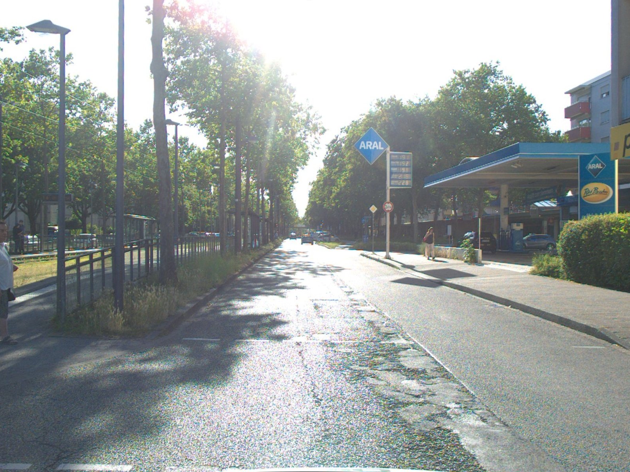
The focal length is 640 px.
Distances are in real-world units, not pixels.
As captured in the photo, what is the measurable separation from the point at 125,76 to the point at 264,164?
50.0 meters

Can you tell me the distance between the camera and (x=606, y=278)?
17196mm

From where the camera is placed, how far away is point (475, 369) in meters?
7.32

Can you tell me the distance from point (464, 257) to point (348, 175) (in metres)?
46.4

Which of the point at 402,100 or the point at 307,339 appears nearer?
the point at 307,339

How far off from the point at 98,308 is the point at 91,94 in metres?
34.2

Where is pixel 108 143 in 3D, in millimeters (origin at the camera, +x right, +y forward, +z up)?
(-15585, 47762, 6671)

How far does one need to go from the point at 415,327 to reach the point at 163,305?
417 cm

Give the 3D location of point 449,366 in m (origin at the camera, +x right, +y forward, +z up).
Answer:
(1.58, 7.45, -1.46)

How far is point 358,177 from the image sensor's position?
7719cm

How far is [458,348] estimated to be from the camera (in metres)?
8.67

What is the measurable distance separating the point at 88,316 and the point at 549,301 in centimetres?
939

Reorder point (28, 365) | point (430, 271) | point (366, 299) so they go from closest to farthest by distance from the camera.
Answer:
1. point (28, 365)
2. point (366, 299)
3. point (430, 271)

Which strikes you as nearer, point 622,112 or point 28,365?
point 28,365

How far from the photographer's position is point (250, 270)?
82.6 feet

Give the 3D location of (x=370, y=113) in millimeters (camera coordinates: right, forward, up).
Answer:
(6843, 78922, 14564)

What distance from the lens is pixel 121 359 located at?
7.53 meters

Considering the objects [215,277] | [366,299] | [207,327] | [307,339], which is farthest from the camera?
[215,277]

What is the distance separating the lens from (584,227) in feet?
59.2

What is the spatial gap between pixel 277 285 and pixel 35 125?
2882 centimetres

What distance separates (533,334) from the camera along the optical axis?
10.1 metres

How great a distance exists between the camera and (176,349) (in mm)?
8221

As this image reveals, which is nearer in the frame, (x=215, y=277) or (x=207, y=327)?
(x=207, y=327)
